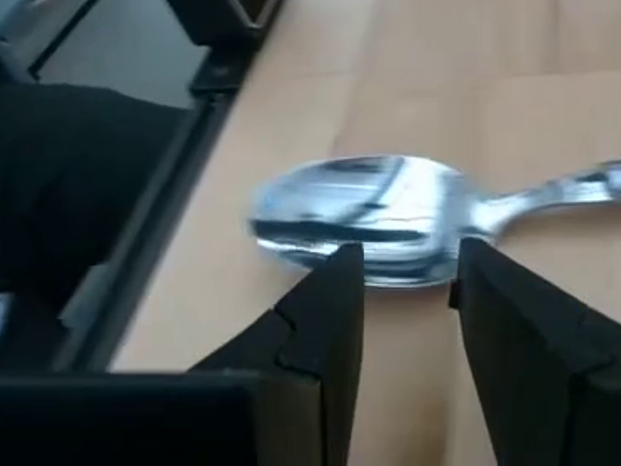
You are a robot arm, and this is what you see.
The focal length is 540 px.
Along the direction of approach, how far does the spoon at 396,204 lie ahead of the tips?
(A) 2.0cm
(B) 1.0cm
(A)
